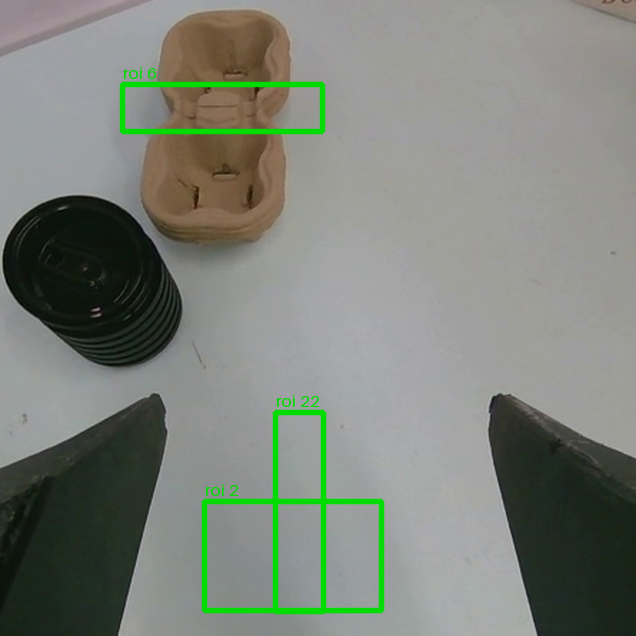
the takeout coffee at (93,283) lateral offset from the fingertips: 6 inches left
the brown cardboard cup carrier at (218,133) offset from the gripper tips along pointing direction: 13 inches
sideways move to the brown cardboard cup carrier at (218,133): 3 inches left
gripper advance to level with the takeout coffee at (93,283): 7 inches
